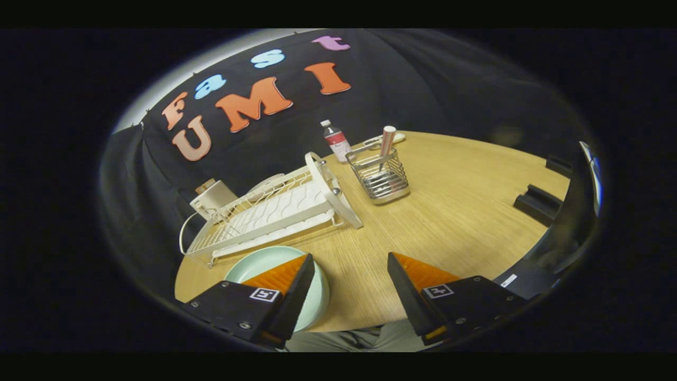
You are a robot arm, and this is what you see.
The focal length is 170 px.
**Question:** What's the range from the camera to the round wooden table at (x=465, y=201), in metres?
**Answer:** About 0.215 m.

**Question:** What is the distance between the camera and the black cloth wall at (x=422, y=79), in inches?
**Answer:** The camera is 24.9 in from the black cloth wall at (x=422, y=79).

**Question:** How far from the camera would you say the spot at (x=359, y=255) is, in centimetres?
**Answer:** Depth: 21.6 cm.

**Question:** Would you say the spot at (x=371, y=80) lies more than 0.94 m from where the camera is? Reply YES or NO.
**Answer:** NO

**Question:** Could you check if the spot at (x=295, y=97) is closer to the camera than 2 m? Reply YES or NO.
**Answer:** YES

